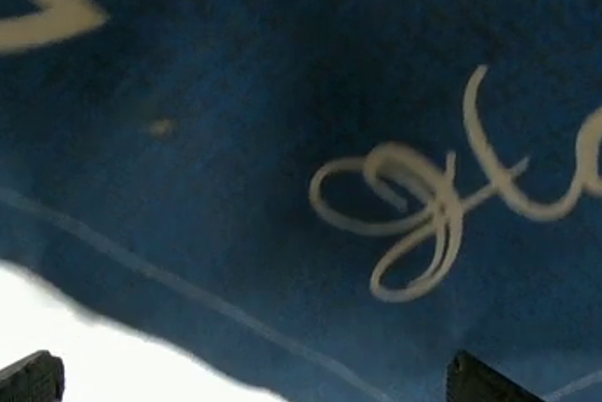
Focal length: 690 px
To line up with the blue cloth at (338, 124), the gripper must shift right.
